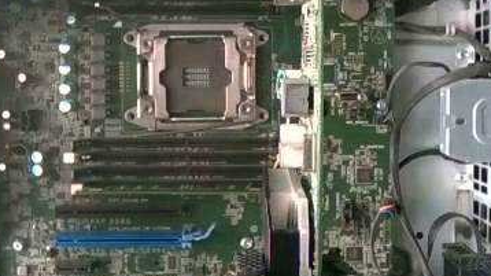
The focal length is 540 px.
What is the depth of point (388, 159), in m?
0.395
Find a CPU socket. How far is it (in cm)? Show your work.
Location: (196, 67)
Edge pixels: (137, 76), (255, 76)
Span in the image = 255 - 137 = 118 px
True span ≈ 8.3 cm
Distance = focal length × true span / span in the image = 540 × 8.3 / 118 = 38.0 cm
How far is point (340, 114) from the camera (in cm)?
39.3
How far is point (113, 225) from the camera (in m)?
0.387
